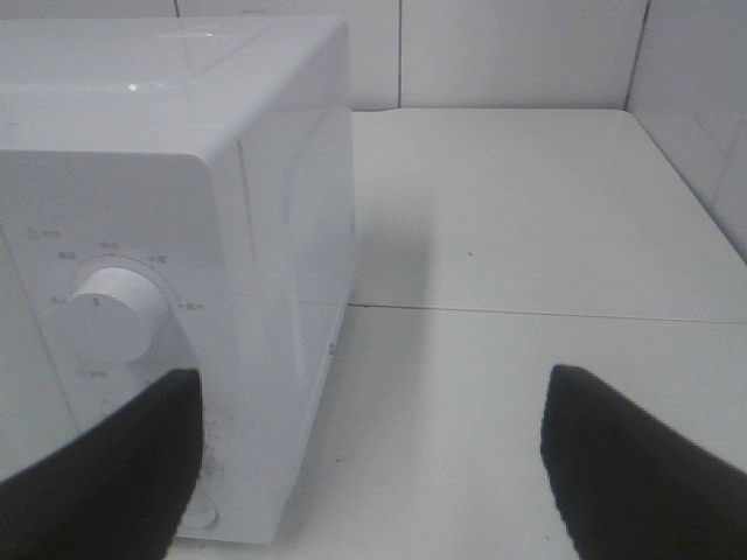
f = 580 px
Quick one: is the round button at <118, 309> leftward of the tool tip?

yes

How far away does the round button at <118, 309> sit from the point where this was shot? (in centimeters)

~23.2 cm

